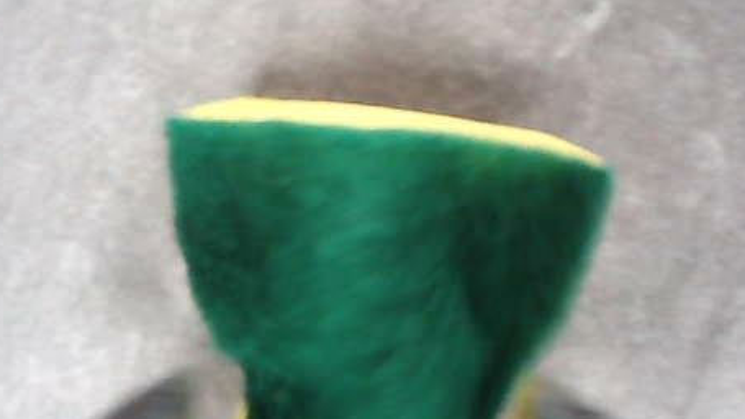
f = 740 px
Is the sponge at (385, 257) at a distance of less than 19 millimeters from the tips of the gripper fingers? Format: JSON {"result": false}
